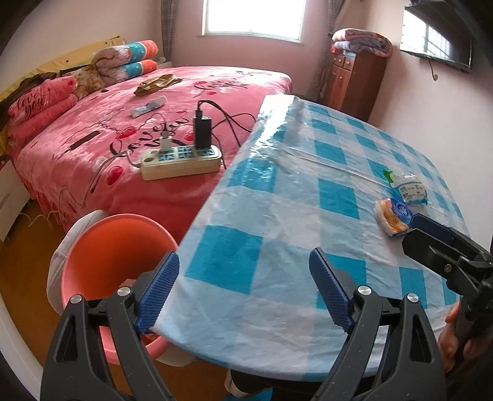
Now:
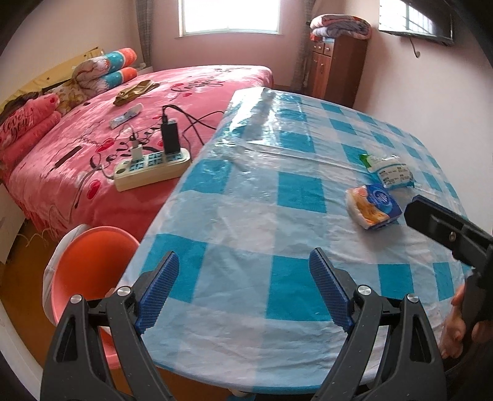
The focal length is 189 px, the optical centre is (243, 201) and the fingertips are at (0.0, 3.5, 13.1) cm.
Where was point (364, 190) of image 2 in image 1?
[389, 202]
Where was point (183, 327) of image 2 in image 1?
[240, 318]
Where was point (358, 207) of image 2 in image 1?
[385, 216]
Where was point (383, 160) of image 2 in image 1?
[403, 177]
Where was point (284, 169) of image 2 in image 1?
[322, 176]
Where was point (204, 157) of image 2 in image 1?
[248, 155]
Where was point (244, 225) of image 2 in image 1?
[294, 224]
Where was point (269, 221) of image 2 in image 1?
[315, 222]
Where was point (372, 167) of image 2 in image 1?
[394, 182]
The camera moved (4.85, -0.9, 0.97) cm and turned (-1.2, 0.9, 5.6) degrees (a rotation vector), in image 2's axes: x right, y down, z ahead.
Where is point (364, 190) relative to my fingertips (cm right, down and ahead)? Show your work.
Match in image 1: (389, 202)
Lens distortion: too large to triangulate
Depth: about 19.3 cm
Right of the camera: about 14.5 cm
Down from the camera: about -1.3 cm
From the fingertips = (right, down, depth) - fingertips = (14.5, -1.3, 19.3) - (0.0, 3.5, 13.1) = (14.5, -4.8, 6.2) cm
Between the fingers? no
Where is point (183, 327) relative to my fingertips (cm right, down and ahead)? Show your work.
Match in image 1: (240, 318)
Lens distortion: too large to triangulate
Depth: about 11.1 cm
Right of the camera: about -4.4 cm
Down from the camera: about 9.2 cm
From the fingertips = (right, down, depth) - fingertips = (-4.4, 9.2, 11.1) - (0.0, 3.5, 13.1) = (-4.4, 5.7, -2.0) cm
Between the fingers? no
